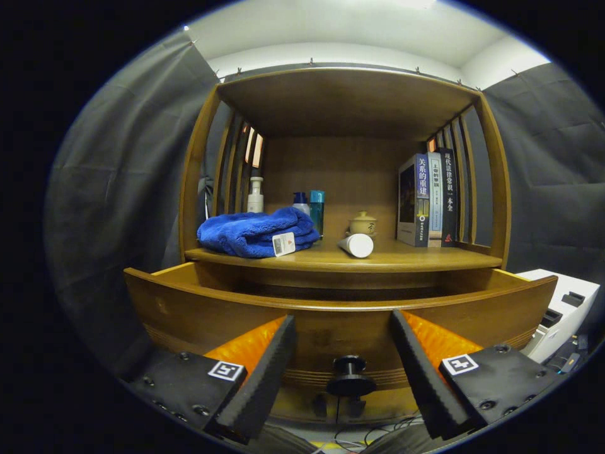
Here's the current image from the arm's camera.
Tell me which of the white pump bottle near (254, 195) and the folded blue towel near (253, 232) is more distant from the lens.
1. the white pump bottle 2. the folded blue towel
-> 1
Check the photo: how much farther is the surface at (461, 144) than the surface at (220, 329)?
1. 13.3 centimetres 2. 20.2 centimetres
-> 2
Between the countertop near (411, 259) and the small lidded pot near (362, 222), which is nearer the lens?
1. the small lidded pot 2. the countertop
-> 2
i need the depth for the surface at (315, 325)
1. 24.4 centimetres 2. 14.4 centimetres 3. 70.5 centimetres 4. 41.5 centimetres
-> 2
